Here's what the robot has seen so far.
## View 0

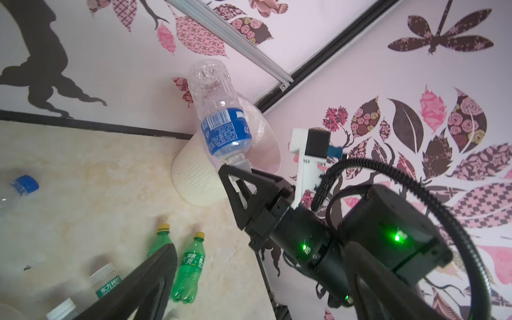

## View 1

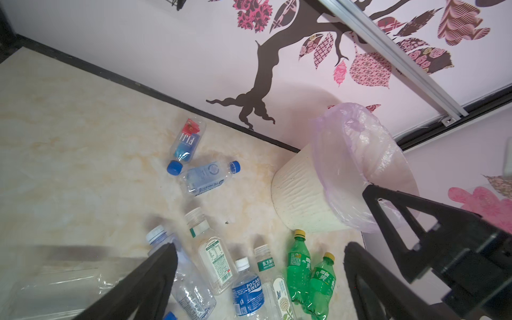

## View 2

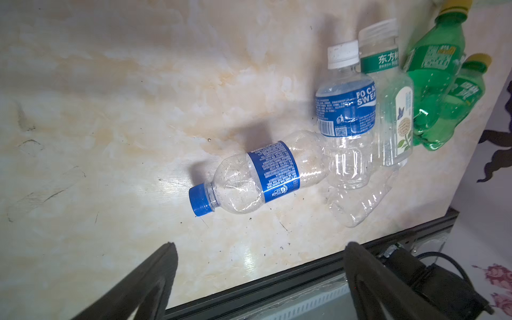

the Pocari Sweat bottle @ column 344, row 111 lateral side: right
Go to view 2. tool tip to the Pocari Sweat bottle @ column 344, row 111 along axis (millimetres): 126
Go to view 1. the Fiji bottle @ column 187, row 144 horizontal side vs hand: left
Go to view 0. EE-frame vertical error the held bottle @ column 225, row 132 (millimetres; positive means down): -6
